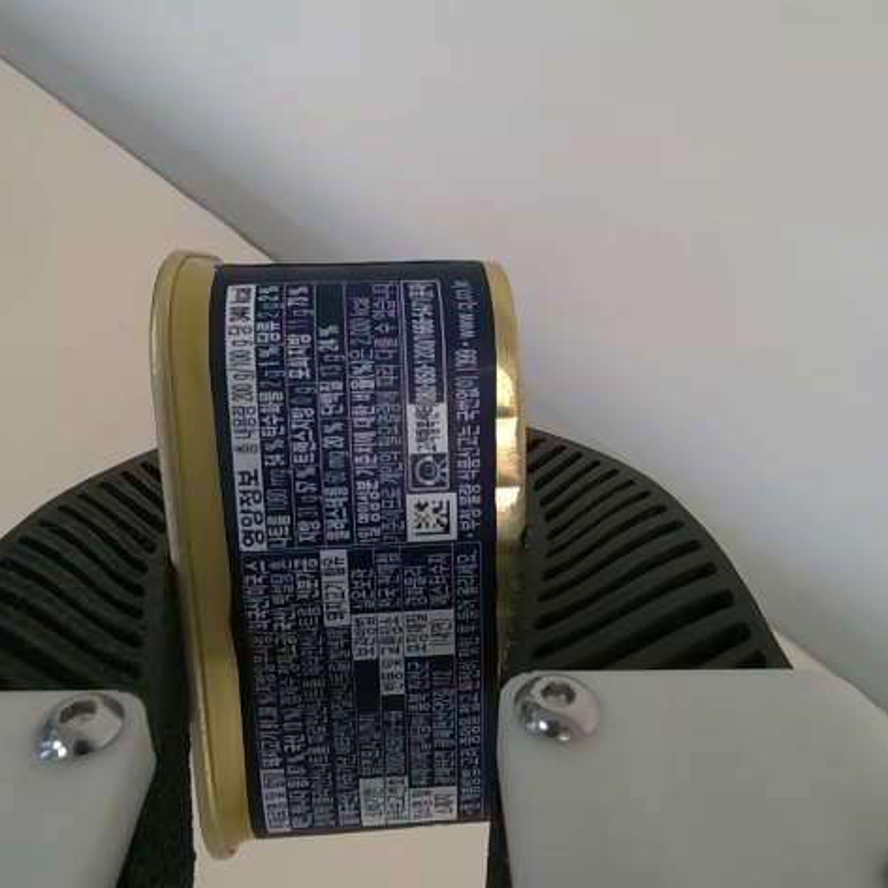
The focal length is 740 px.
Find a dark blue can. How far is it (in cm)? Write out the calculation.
Location: (354, 552)
Opposite edges: (325, 266), (378, 826)
Apparent size = sqrt((378 - 325)**2 + (826 - 266)**2) = 563 px
Physical size ~ 7.4 cm
Distance = focal length * physical size / apparent size = 740 * 7.4 / 563 = 9.7 cm
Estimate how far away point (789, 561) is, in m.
0.398
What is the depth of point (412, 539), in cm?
9.2
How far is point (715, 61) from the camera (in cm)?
28.0
